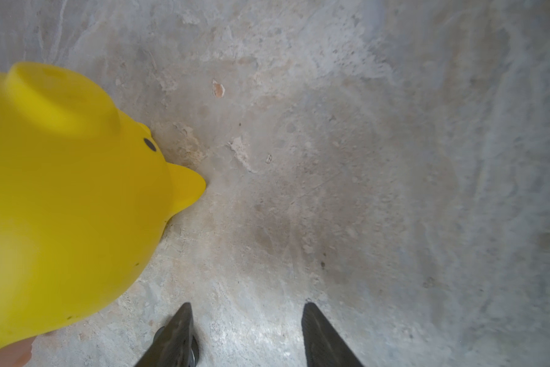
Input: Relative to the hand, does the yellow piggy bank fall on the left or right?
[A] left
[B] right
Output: A
